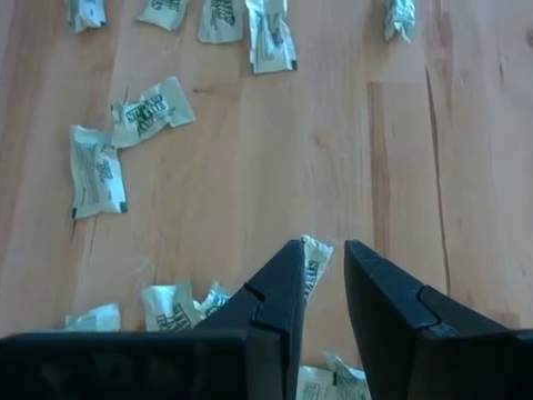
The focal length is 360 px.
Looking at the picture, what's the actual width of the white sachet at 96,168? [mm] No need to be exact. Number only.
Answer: 30
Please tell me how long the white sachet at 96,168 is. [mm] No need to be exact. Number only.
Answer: 53
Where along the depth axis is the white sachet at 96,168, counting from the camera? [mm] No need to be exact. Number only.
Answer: 221
